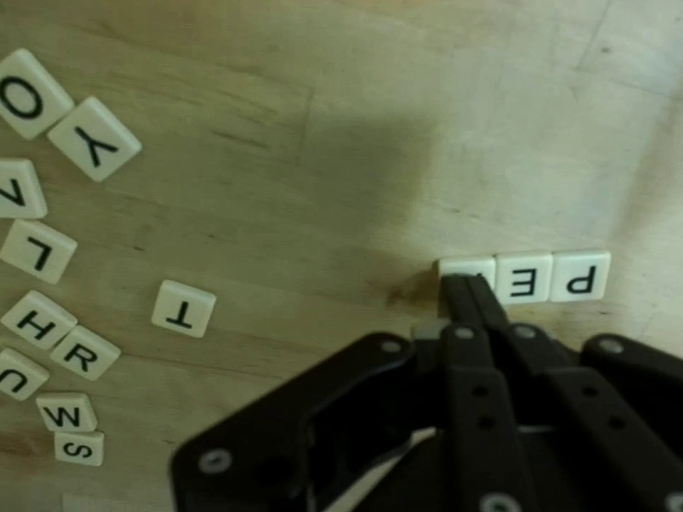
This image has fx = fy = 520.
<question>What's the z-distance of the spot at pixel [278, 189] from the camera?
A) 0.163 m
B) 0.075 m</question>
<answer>A</answer>
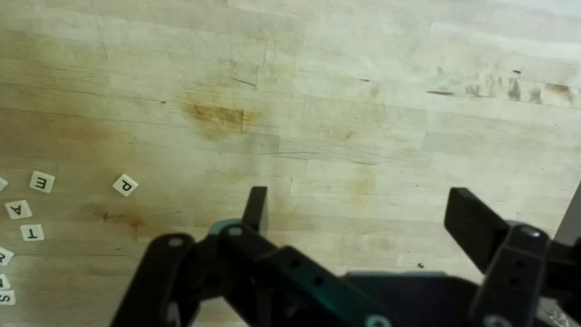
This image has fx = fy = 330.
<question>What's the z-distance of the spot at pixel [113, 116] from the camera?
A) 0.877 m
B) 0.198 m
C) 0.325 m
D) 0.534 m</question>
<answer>C</answer>
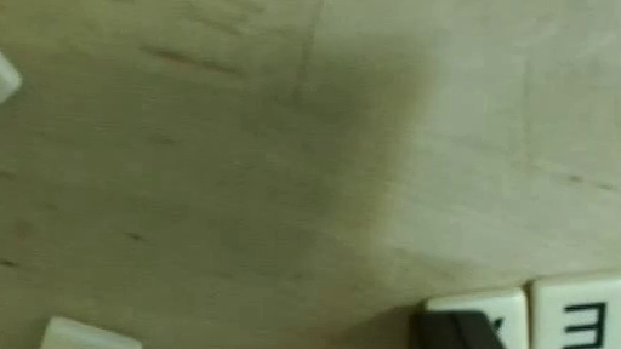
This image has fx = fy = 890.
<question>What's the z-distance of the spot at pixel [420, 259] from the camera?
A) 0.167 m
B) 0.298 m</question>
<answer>A</answer>
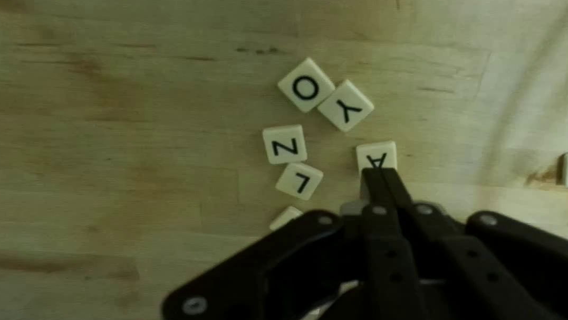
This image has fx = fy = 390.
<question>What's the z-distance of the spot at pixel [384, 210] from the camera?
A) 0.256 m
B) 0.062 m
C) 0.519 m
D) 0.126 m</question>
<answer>D</answer>
